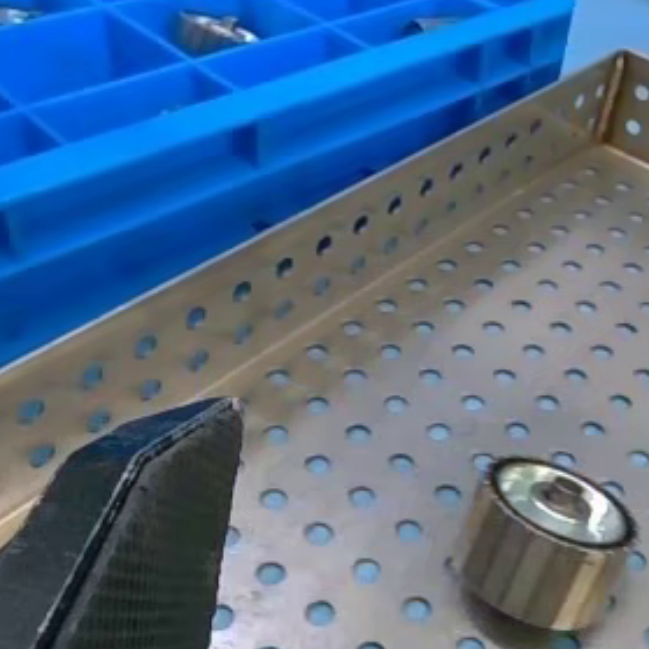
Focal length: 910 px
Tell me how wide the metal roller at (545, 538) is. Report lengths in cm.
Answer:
3.4cm.
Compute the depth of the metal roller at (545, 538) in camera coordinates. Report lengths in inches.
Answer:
7.4in.
